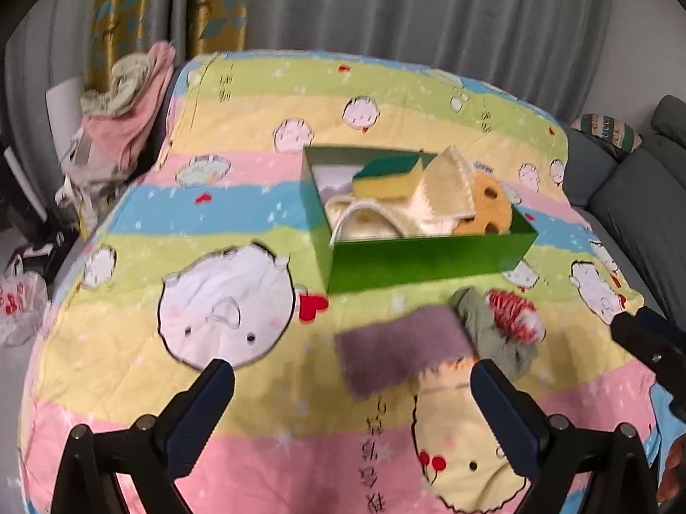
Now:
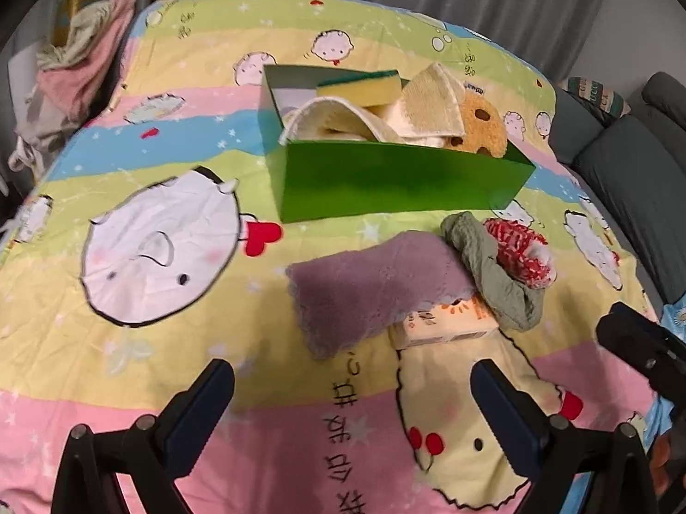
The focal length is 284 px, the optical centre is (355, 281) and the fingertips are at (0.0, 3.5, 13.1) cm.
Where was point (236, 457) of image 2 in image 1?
[292, 468]
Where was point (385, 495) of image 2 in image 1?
[400, 498]
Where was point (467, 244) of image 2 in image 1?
[468, 318]
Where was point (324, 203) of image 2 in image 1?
[360, 278]
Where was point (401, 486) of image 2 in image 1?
[412, 491]
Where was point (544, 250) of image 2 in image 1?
[531, 317]
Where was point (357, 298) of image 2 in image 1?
[385, 357]
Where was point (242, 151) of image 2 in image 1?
[290, 226]
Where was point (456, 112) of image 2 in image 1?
[467, 195]
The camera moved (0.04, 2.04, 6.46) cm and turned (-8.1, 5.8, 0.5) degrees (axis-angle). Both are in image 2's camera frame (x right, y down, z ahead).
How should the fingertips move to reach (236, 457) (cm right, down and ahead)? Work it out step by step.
In image 1: (292, 468)
Lens distortion: too large to triangulate
Depth by eye ≈ 11.6 cm
Right of the camera ≈ -6.1 cm
Down from the camera ≈ 9.1 cm
Offset = (right, down, depth) − fingertips = (-6.1, 9.1, 11.6) − (0.0, 3.5, 13.1) = (-6.1, 5.6, -1.5) cm
Between the fingers? no
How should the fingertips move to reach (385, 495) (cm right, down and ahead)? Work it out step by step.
In image 1: (400, 498)
Lens distortion: too large to triangulate
Depth by eye ≈ 11.4 cm
Right of the camera ≈ 1.5 cm
Down from the camera ≈ 11.0 cm
Offset = (right, down, depth) − fingertips = (1.5, 11.0, 11.4) − (0.0, 3.5, 13.1) = (1.5, 7.5, -1.7) cm
Between the fingers? no
